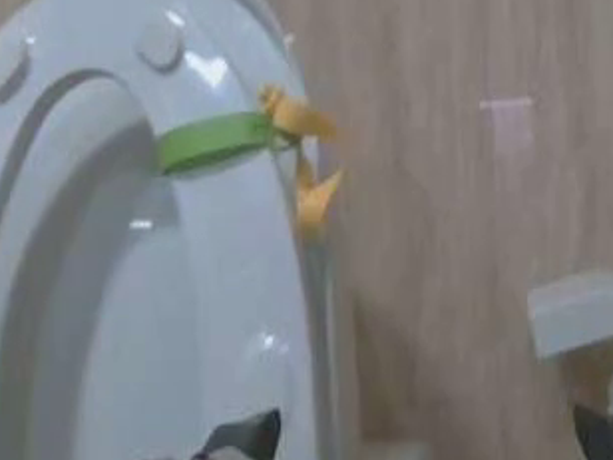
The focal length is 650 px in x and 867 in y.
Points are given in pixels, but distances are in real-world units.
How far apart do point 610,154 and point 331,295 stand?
1.497 ft

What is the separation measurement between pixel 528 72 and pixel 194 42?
45.1cm

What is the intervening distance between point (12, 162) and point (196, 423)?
0.688ft

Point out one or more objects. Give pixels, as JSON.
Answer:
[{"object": "green band", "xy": [209, 140]}]

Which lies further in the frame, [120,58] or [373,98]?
[373,98]

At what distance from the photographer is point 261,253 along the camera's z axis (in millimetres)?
461

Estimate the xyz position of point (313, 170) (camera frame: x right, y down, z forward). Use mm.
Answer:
(6, -33, 478)

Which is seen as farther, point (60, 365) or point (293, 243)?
point (60, 365)

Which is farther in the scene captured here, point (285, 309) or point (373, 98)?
point (373, 98)

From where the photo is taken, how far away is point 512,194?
778 mm

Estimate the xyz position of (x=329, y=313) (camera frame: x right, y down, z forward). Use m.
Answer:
(0.017, 0.044, 0.464)

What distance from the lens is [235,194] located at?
0.471m

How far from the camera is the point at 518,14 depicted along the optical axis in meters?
0.775

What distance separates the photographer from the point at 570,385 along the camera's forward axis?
0.758m

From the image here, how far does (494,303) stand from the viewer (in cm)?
78.5

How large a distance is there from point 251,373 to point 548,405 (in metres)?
0.466

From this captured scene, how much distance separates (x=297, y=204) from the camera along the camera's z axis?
0.464 m

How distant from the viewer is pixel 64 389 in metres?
0.600
